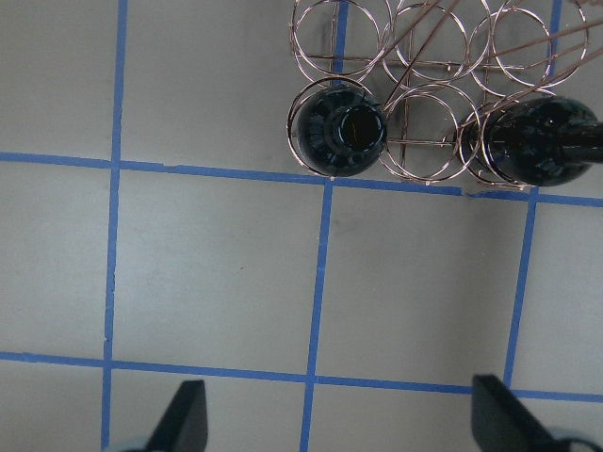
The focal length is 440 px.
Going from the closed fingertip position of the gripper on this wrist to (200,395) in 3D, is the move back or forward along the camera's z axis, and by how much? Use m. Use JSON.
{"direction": "back", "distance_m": 0.024}

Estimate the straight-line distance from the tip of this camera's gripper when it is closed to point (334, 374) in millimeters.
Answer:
386

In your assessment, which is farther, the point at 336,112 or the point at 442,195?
the point at 442,195

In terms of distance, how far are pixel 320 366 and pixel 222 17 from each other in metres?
0.416

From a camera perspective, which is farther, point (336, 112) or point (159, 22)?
point (159, 22)

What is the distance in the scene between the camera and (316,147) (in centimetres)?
32.7

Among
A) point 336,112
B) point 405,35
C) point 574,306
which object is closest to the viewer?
point 336,112

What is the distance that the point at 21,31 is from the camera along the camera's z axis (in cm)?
47.8

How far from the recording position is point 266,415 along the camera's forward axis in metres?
0.530

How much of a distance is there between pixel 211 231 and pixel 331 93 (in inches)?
9.47

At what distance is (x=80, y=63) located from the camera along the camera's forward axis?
48.3cm

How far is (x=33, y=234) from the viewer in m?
0.504

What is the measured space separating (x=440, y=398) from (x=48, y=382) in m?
0.476

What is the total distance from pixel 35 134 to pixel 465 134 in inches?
18.59

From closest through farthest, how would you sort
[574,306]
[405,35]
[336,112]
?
[336,112]
[405,35]
[574,306]

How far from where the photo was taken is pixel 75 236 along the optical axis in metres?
0.505

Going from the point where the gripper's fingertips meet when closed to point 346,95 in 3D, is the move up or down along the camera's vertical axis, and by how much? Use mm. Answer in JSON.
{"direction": "up", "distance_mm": 156}

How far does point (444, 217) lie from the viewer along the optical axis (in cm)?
50.4

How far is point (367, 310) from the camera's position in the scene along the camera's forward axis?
51.6cm

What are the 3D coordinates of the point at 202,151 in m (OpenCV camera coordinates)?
(-0.119, -0.082, 0.494)

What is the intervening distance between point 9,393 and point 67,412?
7.3 centimetres

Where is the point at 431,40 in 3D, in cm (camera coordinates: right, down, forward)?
(13.7, -20.3, 48.0)

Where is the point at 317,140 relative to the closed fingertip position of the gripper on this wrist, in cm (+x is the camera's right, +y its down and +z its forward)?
(-0.3, -12.2, 16.5)

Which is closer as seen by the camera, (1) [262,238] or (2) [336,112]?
(2) [336,112]

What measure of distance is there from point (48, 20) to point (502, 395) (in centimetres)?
56.1

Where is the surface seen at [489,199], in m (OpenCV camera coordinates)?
(0.210, -0.028, 0.502)

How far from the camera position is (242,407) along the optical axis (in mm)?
529
